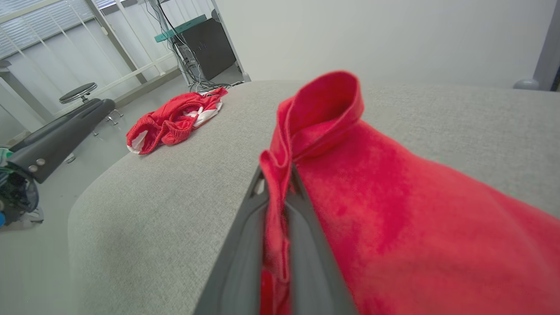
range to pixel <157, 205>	26.4 centimetres.
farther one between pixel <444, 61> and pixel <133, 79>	Pixel <133, 79>.
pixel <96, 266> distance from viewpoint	23.2 centimetres.
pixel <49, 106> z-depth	205.4 centimetres.
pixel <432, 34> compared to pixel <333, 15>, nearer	Pixel <432, 34>.
